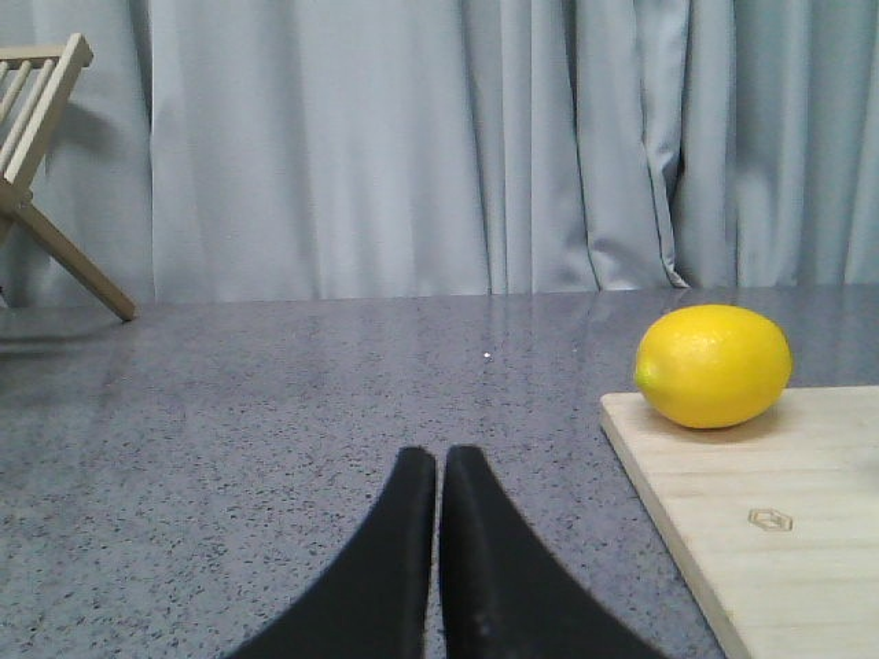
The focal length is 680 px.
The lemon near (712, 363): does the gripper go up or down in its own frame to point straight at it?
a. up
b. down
b
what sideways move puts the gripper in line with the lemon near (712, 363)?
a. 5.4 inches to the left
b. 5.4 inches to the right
b
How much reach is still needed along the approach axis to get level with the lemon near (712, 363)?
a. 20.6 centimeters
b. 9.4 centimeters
a
